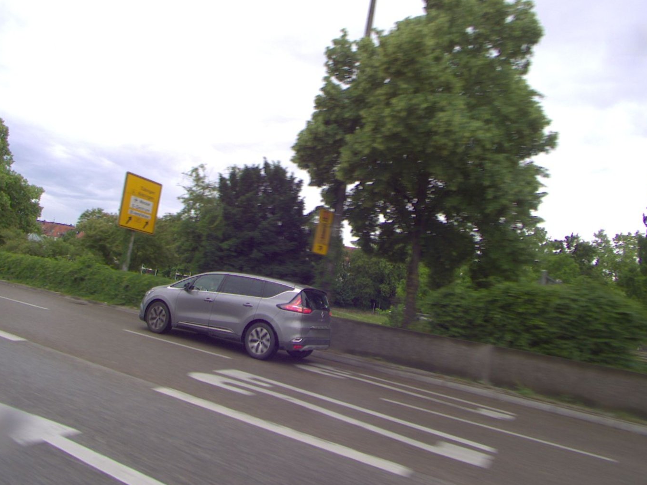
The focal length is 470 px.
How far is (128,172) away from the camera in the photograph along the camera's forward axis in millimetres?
17132

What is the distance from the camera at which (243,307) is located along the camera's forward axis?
379 inches

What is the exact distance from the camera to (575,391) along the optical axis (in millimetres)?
9801

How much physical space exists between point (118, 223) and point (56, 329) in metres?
8.84

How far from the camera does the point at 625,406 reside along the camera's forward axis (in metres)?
9.42

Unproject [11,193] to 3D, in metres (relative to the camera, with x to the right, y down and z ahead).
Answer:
(-19.32, -2.93, 27.84)

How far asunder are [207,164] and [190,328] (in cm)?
886

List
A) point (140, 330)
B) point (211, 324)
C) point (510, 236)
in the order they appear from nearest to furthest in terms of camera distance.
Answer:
point (211, 324)
point (140, 330)
point (510, 236)

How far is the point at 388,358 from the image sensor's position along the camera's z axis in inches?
449

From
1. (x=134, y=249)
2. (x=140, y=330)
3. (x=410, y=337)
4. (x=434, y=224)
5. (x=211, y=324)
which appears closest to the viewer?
(x=211, y=324)

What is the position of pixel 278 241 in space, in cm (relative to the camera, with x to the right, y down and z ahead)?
(-148, -2, 1534)

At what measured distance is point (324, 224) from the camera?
14599 mm

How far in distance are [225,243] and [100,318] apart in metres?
4.90

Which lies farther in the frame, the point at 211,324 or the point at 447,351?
the point at 447,351

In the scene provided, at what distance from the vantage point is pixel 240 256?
51.5 feet

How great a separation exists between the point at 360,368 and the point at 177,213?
11.4 metres

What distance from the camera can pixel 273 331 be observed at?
919 centimetres

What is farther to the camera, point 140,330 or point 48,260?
point 48,260

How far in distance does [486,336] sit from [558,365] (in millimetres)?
3463

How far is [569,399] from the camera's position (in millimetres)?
9767

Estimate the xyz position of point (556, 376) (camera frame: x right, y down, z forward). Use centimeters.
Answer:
(475, 265, 1002)

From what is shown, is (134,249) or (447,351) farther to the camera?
(134,249)

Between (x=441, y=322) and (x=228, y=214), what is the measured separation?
738cm
